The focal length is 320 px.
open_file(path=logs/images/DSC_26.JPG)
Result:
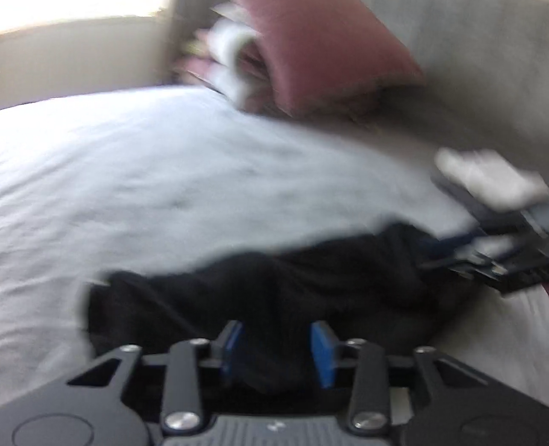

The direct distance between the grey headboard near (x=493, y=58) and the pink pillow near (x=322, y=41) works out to 52.2 cm.
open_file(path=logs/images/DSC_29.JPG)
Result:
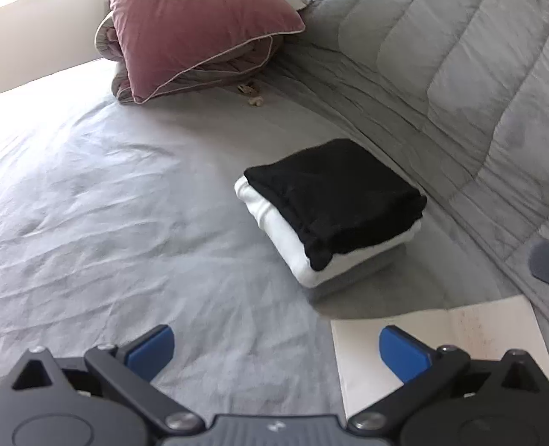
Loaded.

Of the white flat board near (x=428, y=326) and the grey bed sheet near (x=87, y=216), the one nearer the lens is the white flat board.
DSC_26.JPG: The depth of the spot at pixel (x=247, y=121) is 79.6 cm.
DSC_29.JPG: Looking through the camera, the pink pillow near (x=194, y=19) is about 54.5 cm away.
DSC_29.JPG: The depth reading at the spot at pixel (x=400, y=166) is 56.5 cm.
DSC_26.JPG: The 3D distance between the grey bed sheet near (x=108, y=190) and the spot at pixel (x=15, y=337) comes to 25.1 cm.
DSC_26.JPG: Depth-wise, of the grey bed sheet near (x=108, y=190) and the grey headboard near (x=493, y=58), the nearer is the grey bed sheet.
